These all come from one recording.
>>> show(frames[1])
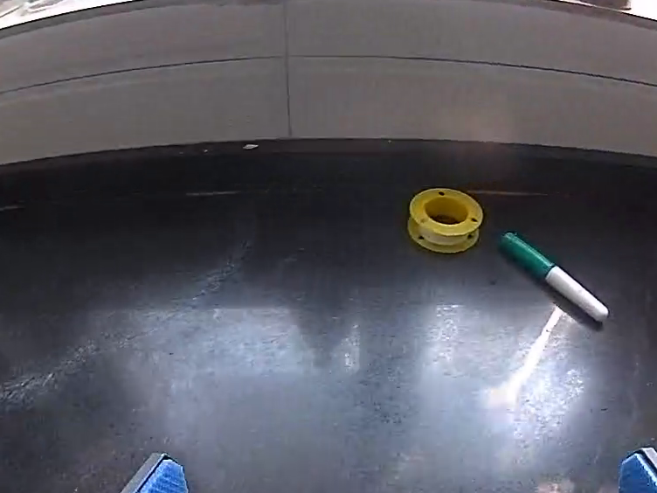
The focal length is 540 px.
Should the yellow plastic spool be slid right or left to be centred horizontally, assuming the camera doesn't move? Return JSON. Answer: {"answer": "left"}
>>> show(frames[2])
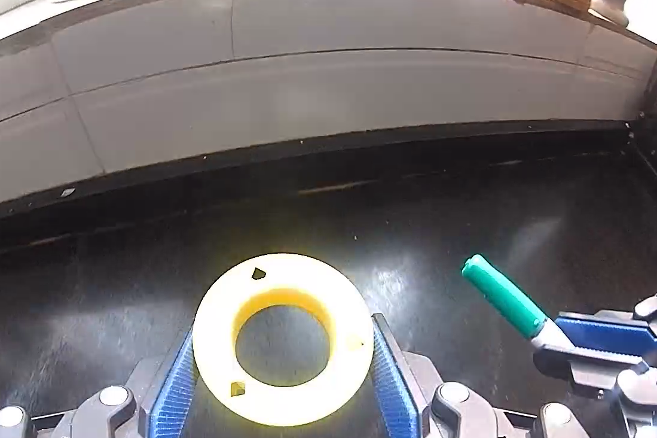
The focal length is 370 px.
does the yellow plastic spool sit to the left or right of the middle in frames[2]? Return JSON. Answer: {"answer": "left"}
